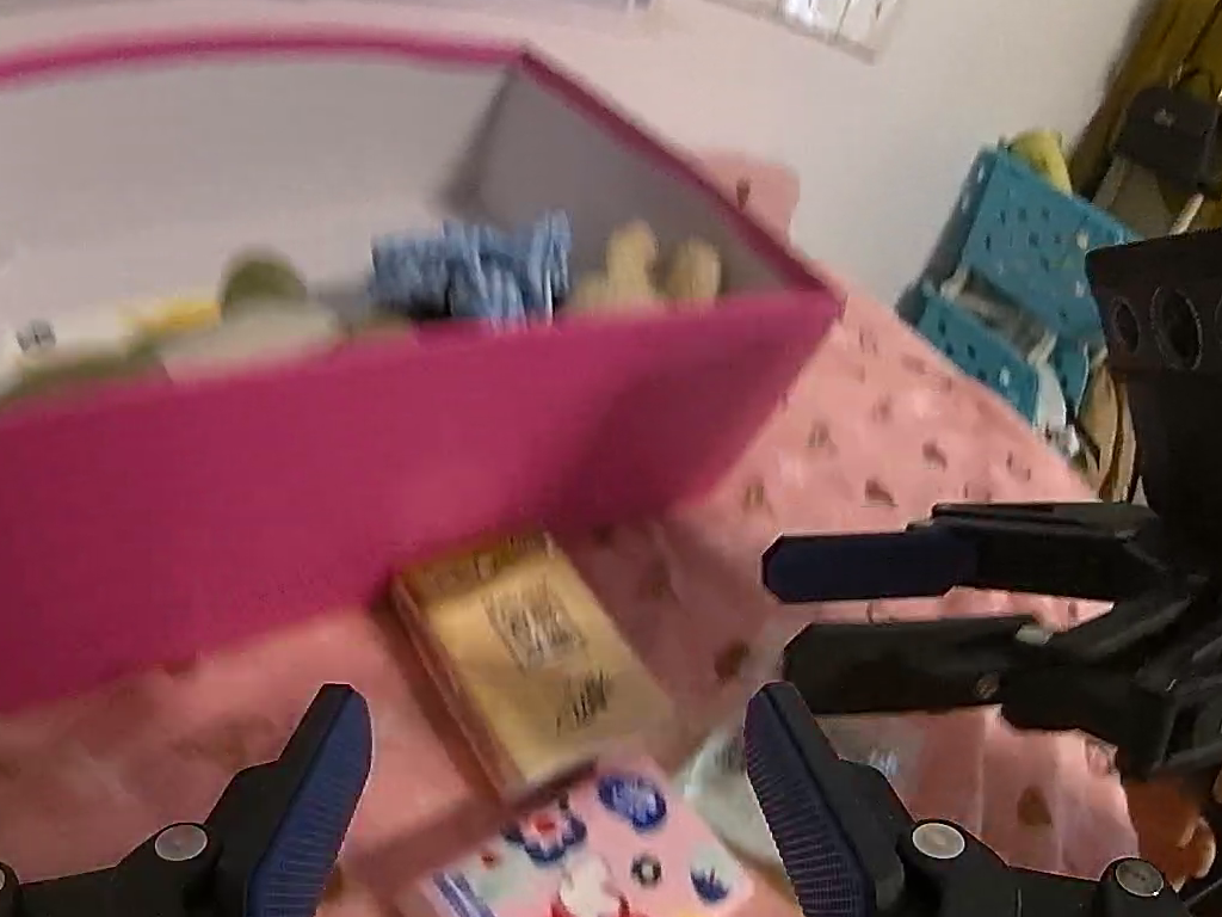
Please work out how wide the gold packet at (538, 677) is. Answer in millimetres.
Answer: 54 mm, roughly.
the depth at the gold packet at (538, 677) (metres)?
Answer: About 0.197 m.
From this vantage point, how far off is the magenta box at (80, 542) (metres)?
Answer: Depth: 0.133 m.
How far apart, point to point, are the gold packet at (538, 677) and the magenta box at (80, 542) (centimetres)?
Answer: Just about 12.2 cm.
